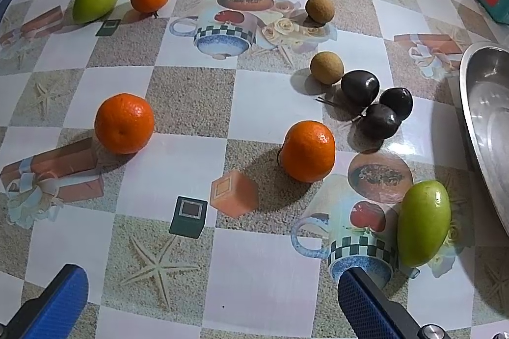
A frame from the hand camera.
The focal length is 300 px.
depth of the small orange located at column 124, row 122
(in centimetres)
About 17.9 cm from the camera.
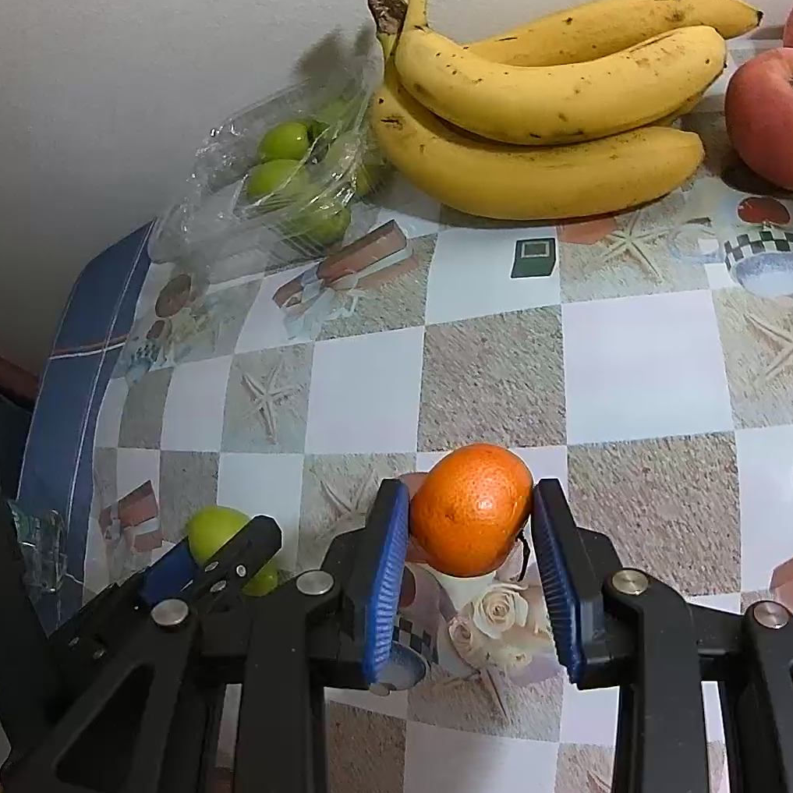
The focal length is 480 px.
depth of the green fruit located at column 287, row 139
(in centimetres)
About 30.6 cm from the camera.
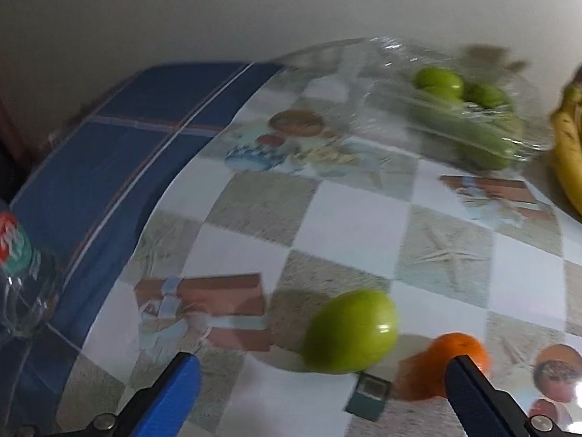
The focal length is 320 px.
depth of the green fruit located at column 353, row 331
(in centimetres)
About 14.6 cm from the camera.
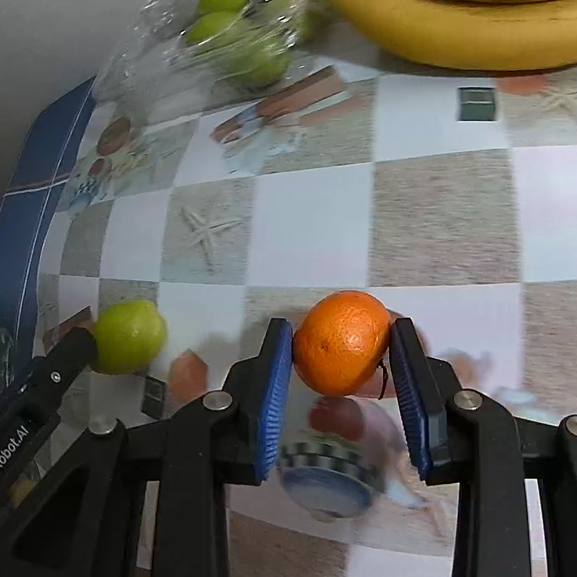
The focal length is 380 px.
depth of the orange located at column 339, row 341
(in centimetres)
About 10.6 cm from the camera.
